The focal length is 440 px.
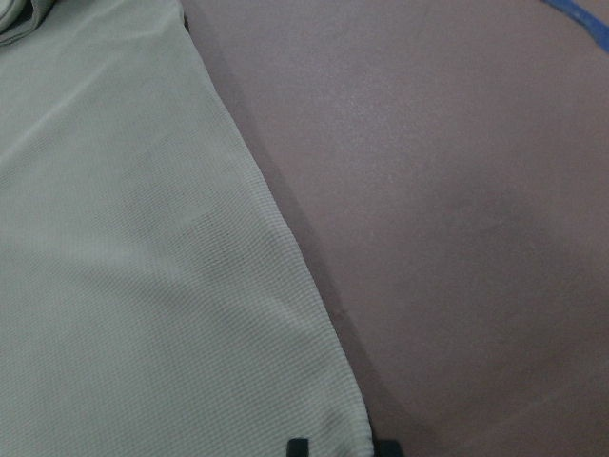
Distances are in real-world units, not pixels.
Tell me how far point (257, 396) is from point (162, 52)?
0.221 metres

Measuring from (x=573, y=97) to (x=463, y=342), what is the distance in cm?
11.5

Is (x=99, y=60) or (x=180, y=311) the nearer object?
(x=180, y=311)

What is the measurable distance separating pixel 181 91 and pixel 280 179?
9.4 cm

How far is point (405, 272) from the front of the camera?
17.9 cm

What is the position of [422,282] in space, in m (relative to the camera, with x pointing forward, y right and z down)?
(0.175, 0.047, 0.022)

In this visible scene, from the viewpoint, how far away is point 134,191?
9.51 inches

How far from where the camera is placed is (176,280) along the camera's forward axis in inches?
8.21

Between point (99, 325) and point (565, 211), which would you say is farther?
point (99, 325)

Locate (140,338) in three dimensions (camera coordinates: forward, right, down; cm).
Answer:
(20.3, -7.6, 5.1)

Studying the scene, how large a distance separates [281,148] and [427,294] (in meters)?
0.104

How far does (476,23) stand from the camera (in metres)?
0.217

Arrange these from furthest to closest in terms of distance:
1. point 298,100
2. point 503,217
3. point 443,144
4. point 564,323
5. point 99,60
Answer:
point 99,60 → point 298,100 → point 443,144 → point 503,217 → point 564,323

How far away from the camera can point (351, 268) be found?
0.613 ft

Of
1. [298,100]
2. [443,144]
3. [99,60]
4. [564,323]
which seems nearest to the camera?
[564,323]

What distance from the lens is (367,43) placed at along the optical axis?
9.22 inches

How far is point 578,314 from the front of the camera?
15.4 cm

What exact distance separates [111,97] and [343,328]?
212 millimetres

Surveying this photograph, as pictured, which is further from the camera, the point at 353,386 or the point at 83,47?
the point at 83,47

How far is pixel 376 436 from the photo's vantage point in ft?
0.520

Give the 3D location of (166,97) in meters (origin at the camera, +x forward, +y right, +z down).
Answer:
(0.264, -0.084, -0.078)

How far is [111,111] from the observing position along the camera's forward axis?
0.274 meters

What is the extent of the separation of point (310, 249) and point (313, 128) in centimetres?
6.6
